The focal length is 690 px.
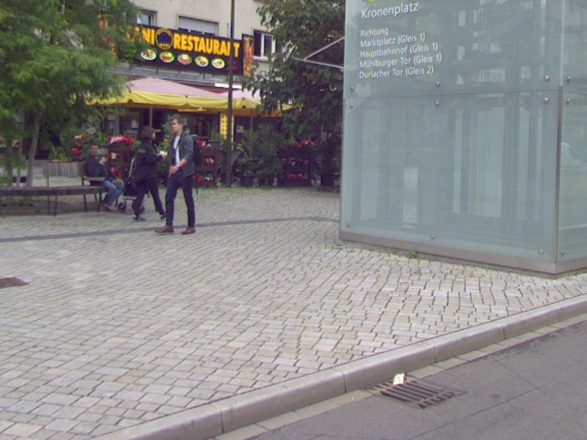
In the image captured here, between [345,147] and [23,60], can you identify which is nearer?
[345,147]

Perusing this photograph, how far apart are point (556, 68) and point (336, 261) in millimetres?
3432

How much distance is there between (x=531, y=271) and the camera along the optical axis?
27.1ft

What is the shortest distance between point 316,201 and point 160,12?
50.7 ft

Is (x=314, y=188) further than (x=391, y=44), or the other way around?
(x=314, y=188)

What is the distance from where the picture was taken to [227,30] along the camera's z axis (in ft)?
102

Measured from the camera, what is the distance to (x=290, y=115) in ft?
65.3

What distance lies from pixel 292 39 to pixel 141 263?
12071 millimetres

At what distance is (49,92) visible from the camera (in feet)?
40.1

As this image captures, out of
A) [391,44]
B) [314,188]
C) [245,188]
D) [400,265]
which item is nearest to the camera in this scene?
[400,265]

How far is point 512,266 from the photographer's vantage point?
333 inches

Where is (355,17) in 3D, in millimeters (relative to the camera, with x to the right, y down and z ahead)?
(921, -2871, 9949)

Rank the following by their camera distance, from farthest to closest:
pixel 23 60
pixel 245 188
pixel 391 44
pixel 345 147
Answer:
pixel 245 188
pixel 23 60
pixel 345 147
pixel 391 44

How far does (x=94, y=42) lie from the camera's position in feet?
45.6

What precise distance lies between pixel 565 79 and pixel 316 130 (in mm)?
12193

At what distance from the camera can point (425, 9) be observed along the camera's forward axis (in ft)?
29.7

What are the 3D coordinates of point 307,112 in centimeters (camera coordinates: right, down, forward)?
(41, -294, 1946)

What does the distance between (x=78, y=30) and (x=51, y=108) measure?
1.68 metres

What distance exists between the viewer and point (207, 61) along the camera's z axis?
28.0 m

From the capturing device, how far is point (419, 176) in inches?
366

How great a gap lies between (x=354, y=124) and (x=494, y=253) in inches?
111

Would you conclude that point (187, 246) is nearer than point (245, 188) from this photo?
Yes

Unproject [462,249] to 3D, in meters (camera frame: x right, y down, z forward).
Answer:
(2.16, 0.35, 8.93)
